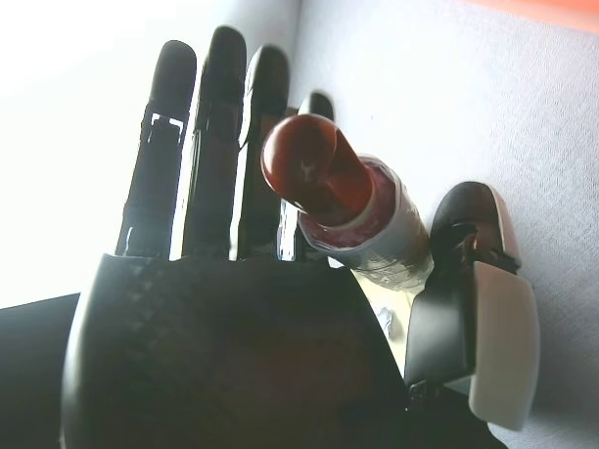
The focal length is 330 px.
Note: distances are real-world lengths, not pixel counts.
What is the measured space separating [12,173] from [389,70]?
1.669 feet

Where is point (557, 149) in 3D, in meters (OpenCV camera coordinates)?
(0.157, -0.046, 0.192)

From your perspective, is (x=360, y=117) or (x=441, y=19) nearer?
(x=441, y=19)

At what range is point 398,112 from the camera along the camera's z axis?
0.306 meters

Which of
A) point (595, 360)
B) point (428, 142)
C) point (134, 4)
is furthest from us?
point (134, 4)

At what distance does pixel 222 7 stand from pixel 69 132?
0.870 feet

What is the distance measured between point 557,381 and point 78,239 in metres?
0.625

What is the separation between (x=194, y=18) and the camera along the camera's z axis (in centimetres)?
43.3

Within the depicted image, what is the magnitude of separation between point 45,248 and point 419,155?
559 mm

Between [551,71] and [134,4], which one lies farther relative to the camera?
[134,4]

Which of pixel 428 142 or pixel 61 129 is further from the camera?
pixel 61 129

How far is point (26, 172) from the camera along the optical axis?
46.5cm

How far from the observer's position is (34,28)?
38.9 centimetres

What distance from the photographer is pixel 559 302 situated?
7.93 inches

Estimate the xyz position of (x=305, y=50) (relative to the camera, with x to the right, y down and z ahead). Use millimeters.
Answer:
(9, -229, 442)

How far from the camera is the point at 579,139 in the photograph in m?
0.180

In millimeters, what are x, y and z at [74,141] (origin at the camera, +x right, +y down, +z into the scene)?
(-312, -115, 465)

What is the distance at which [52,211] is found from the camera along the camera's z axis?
0.499 m

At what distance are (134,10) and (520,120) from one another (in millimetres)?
447

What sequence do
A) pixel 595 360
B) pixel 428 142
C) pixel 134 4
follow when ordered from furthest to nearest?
pixel 134 4
pixel 428 142
pixel 595 360

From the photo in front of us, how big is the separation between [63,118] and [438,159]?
475 mm

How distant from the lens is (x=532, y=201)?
20.9 cm

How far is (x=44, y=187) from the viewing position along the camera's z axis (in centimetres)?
48.1
